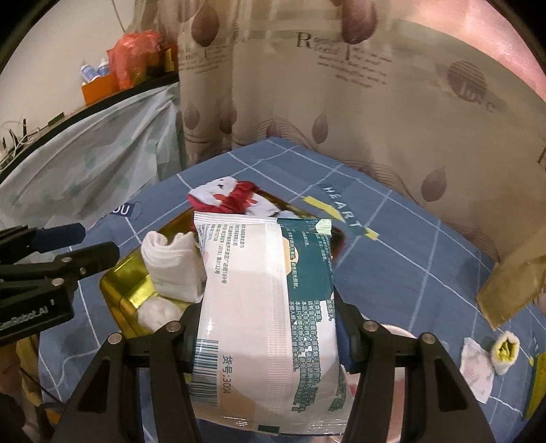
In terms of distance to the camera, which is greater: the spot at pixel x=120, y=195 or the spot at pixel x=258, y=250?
The spot at pixel x=120, y=195
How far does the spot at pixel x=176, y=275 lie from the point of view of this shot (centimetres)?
17.2 centimeters
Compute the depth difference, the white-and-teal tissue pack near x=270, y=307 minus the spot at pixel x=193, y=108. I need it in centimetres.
-42.0 centimeters
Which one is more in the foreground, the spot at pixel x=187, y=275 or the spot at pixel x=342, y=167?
The spot at pixel x=187, y=275
